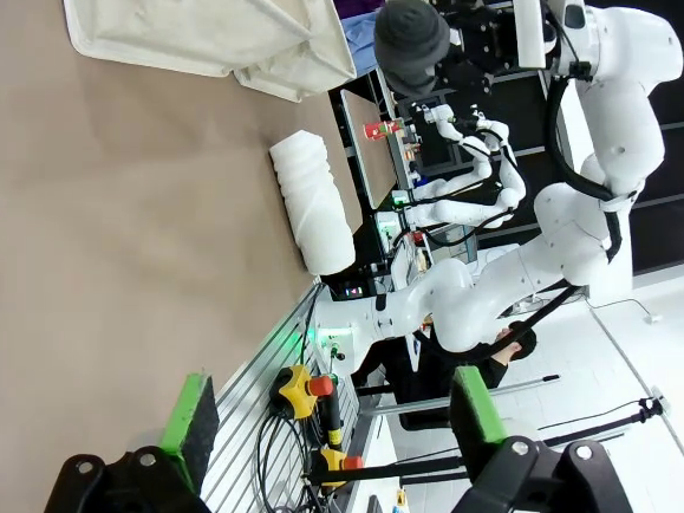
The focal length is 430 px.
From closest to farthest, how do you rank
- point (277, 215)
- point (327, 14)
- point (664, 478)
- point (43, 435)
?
point (43, 435) → point (277, 215) → point (327, 14) → point (664, 478)

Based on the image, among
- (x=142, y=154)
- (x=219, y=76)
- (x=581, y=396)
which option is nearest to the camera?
(x=142, y=154)

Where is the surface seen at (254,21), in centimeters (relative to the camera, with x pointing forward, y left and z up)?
(35.2, 7.9, 21.8)

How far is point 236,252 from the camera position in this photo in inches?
18.55

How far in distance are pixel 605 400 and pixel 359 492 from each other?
266.1 cm

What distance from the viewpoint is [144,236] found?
12.87 inches

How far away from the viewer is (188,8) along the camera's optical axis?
0.922 feet

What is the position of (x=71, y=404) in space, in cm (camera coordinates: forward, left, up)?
(21.8, 16.8, -9.2)

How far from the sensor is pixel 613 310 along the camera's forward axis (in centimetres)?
381.1

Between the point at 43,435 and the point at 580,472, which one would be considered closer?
the point at 580,472

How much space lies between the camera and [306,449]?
2.701ft

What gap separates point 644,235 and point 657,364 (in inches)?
70.95

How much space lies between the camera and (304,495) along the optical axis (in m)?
0.755

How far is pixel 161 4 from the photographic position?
0.858ft

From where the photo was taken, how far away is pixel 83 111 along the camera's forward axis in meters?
0.274

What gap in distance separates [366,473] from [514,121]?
438.9 centimetres

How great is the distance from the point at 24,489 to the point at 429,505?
2.814 metres

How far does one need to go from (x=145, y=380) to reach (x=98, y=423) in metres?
0.060

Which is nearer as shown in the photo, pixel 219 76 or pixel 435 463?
pixel 219 76

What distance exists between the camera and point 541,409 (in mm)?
2869

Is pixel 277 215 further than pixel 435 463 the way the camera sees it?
No

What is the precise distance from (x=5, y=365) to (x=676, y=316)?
4.688m

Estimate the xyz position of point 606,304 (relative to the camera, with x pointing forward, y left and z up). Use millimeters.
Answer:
(3982, -2845, -502)
